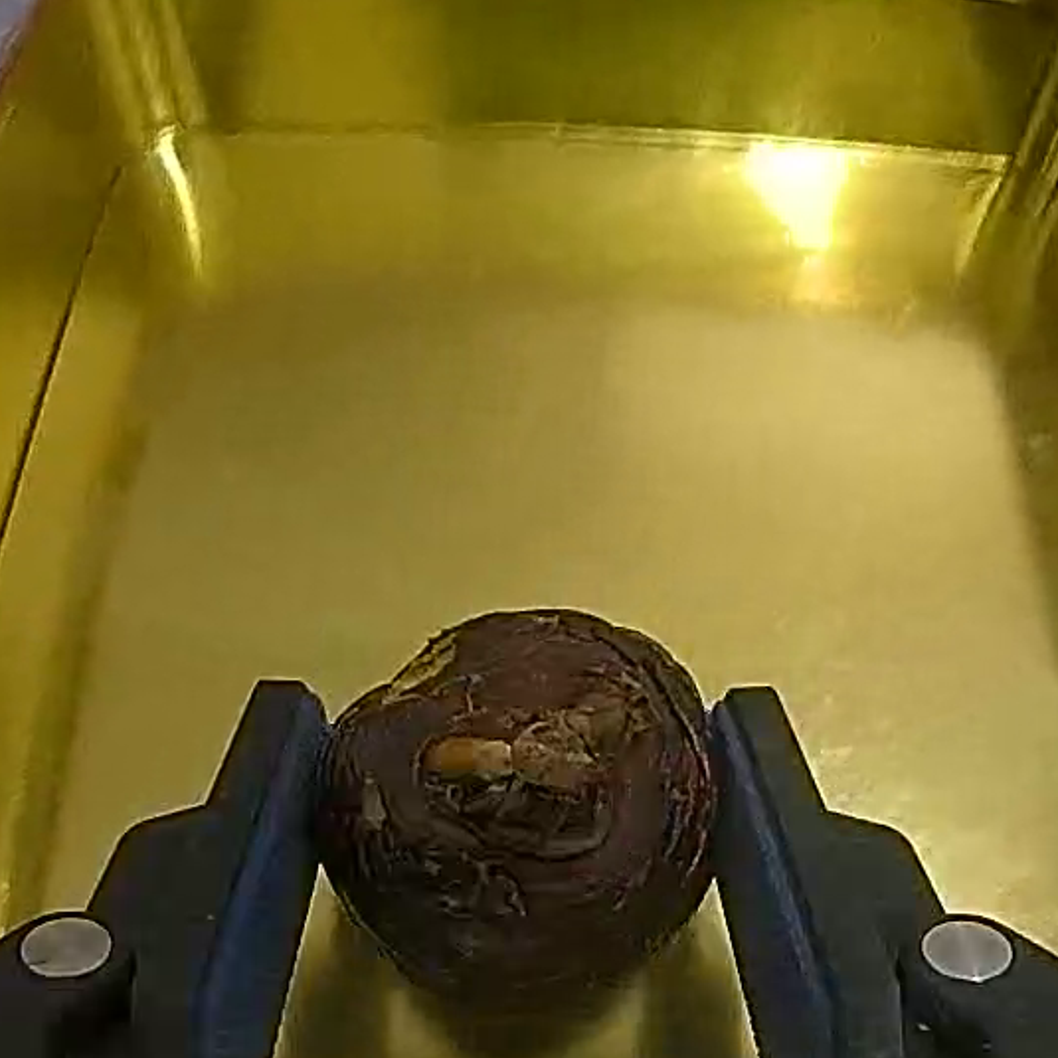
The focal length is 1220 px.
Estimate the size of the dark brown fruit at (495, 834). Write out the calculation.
Real size ≈ 3.7 cm
Edges: (372, 935), (688, 677)
Size in pixels = √((688 − 372)² + (935 − 677)²) = 408 px
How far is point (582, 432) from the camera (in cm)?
17.7
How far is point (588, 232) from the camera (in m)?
0.198
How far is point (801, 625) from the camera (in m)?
0.160
